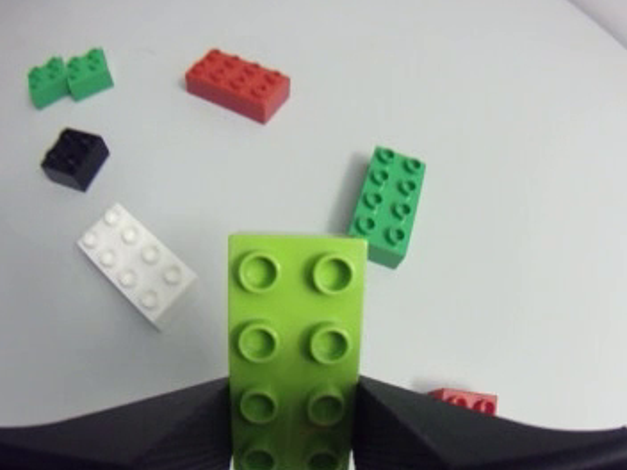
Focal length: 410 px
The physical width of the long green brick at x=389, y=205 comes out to 3.1 centimetres.
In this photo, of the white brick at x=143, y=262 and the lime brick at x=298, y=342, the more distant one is the white brick.
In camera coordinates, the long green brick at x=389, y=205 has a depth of 20.7 centimetres.
